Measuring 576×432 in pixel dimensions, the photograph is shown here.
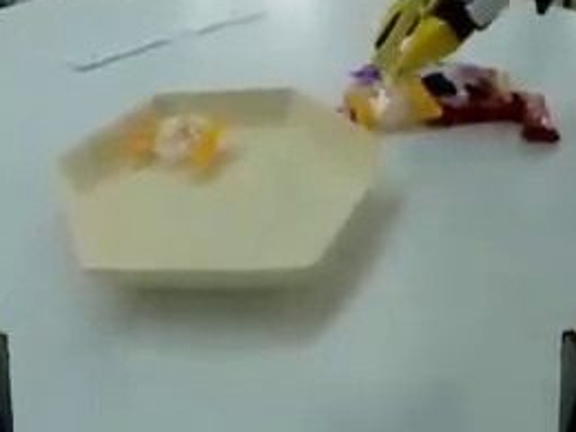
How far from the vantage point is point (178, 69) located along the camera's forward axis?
497mm

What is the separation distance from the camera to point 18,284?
9.91 inches

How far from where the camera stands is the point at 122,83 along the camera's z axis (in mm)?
476

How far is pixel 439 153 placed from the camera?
34.8cm

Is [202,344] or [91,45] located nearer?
[202,344]

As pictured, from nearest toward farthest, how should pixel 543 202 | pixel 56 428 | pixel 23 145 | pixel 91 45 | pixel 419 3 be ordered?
1. pixel 56 428
2. pixel 543 202
3. pixel 419 3
4. pixel 23 145
5. pixel 91 45

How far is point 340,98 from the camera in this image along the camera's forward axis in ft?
1.397

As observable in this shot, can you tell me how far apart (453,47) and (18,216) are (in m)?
0.348

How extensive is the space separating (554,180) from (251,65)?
1.108ft

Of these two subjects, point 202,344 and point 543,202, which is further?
point 543,202

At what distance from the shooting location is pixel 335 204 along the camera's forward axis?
11.75 inches

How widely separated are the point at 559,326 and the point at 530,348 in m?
0.024

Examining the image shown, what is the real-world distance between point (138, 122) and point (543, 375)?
0.323 metres

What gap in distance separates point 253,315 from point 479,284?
0.125 m

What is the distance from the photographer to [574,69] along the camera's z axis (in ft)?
1.553

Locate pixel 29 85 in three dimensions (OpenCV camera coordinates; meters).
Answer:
(-0.315, -0.148, 0.491)

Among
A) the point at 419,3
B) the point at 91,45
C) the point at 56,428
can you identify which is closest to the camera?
the point at 56,428

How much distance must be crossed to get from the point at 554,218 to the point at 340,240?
15.0 cm

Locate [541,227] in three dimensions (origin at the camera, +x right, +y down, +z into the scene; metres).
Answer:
(0.166, 0.013, 0.276)

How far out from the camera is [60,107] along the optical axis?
0.437m

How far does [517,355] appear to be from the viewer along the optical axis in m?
0.208

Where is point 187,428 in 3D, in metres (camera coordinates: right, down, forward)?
(-0.043, 0.096, 0.189)
